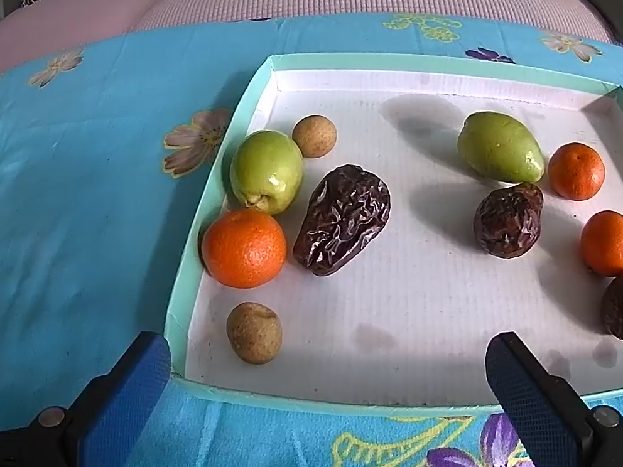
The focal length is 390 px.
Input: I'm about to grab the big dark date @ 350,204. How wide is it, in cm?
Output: From the image, the width of the big dark date @ 350,204 is estimated at 3.4 centimetres.
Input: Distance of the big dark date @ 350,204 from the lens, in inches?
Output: The distance between the lens and the big dark date @ 350,204 is 6.9 inches.
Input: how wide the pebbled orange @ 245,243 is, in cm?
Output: To grasp the pebbled orange @ 245,243, the gripper must open about 3.9 centimetres.
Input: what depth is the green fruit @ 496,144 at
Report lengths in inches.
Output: The range from the camera to the green fruit @ 496,144 is 7.5 inches.
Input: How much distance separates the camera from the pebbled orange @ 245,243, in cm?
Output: The camera is separated from the pebbled orange @ 245,243 by 16.4 centimetres.
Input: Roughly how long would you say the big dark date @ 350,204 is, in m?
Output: The true length of the big dark date @ 350,204, not its pixel size, is 0.054 metres.
